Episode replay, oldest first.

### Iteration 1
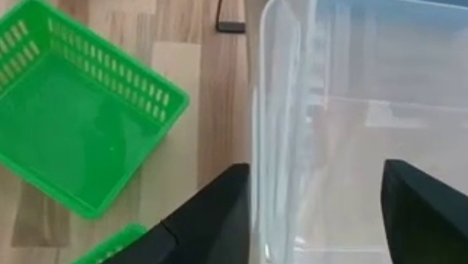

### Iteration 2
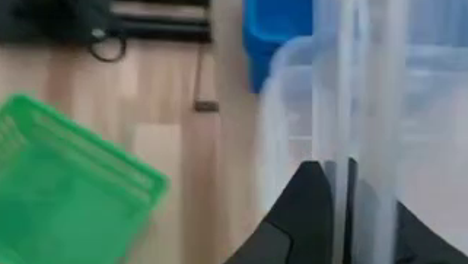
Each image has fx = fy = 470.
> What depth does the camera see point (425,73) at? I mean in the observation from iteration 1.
24.7 cm
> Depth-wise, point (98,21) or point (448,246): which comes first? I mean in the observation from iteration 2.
point (448,246)
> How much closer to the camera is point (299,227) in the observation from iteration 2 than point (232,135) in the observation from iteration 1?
34.8 cm
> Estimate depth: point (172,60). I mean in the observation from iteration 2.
51.7 cm
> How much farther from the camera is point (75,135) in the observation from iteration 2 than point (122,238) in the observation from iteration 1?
8.4 cm
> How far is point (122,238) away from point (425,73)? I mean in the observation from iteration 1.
21.7 cm
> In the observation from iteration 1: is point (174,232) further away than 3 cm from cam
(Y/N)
Y
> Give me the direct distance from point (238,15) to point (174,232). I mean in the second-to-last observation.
42.0 cm
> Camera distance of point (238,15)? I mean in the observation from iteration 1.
47.1 cm
